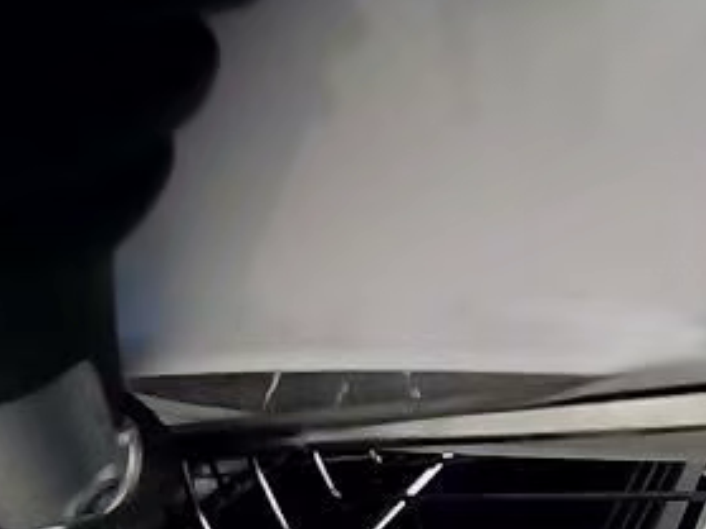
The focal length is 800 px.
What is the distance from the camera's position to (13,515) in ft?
0.264

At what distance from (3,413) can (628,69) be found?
0.058 meters

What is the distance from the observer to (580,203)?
0.213 ft

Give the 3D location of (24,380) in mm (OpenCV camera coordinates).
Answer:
(-26, 9, 67)

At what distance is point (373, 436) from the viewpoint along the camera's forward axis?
0.355ft

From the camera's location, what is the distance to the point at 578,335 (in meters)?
0.069

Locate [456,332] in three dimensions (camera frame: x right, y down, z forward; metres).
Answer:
(0.009, 0.006, 0.069)

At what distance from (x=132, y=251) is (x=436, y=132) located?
2.8 centimetres

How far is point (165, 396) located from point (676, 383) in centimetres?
5.5

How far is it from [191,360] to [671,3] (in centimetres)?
5.1

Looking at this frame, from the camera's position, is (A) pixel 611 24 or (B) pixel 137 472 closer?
(A) pixel 611 24

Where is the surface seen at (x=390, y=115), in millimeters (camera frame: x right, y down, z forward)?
(3, -12, 63)

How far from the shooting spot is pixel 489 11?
5.8cm

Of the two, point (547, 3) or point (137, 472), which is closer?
point (547, 3)

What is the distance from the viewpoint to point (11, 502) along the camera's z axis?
79mm

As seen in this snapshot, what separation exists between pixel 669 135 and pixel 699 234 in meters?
0.014

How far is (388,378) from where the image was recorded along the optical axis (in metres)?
0.111

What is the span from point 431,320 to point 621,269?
0.017 meters

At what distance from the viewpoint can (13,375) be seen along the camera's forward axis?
0.066 m

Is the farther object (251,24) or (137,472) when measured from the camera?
(137,472)

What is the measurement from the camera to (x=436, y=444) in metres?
0.110
